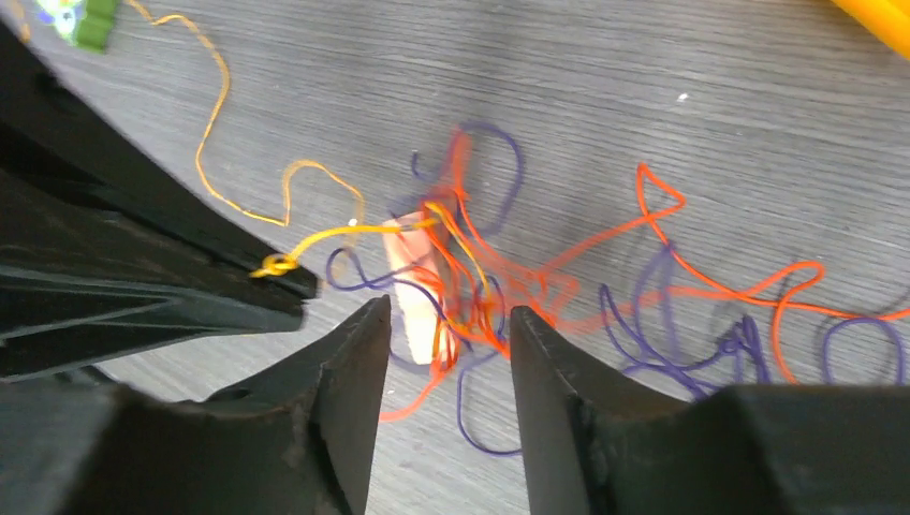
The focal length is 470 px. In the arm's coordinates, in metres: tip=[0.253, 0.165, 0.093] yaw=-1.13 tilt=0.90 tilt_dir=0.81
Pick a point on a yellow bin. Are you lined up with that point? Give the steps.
Yellow bin: pixel (885, 21)
Spot straight below the gripper: (521, 284)
Offset right in the image ≈ 0.122 m
Offset up in the image ≈ 0.090 m
Image right, in the arm's axes = (cos(yaw), sin(yaw)) = (cos(-1.13), sin(-1.13)) = (0.427, -0.904)
Image up, in the arm's axes = (-sin(yaw), cos(yaw)) = (0.904, 0.427)
Move = offset right × image right + offset up × image up = 0.122 × (0.427, -0.904) + 0.090 × (0.904, 0.427) = (0.133, -0.072) m
New position = tip + move = (0.253, 0.165) + (0.133, -0.072) = (0.386, 0.093) m
Distance to move = √(0.133² + (-0.072)²) = 0.151 m
Lined up (within 0.02 m)? 0.151 ≥ 0.02, so no
